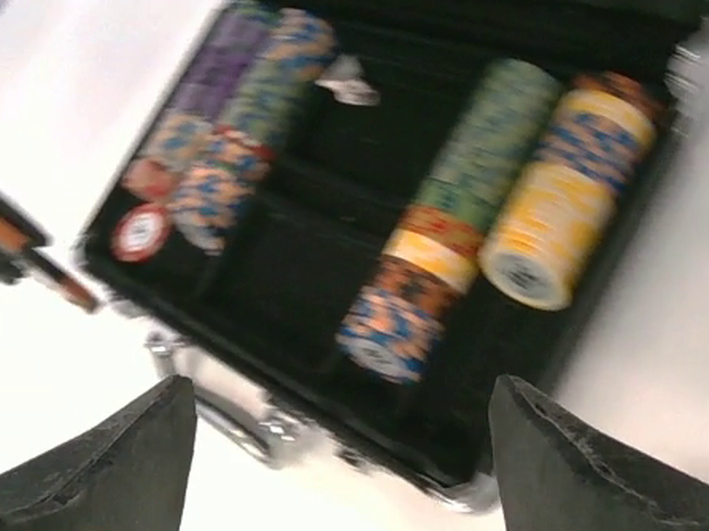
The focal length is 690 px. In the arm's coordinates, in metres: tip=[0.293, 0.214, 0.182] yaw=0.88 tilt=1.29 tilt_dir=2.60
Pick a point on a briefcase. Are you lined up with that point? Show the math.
Briefcase: at (511, 19)
Spot straight below the gripper: (529, 477)
Error right in the image ≈ 0.021 m, after correcting for the viewing angle (in raw pixels, the point is left of the landing spot)
Error up in the image ≈ 0.212 m
Image right, in the arm's axes = (cos(yaw), sin(yaw)) = (cos(0.88), sin(0.88)) = (0.637, 0.771)
Image up, in the arm's axes = (-sin(yaw), cos(yaw)) = (-0.771, 0.637)
Move = error right × image right + error up × image up = 0.021 × (0.637, 0.771) + 0.212 × (-0.771, 0.637) = (-0.150, 0.151) m
Target = tip + move = (0.293, 0.214) + (-0.150, 0.151) = (0.143, 0.365) m
Length of the move = √((-0.150)² + 0.151²) = 0.213 m
Lined up (within 0.02 m)? 0.213 ≥ 0.02, so no
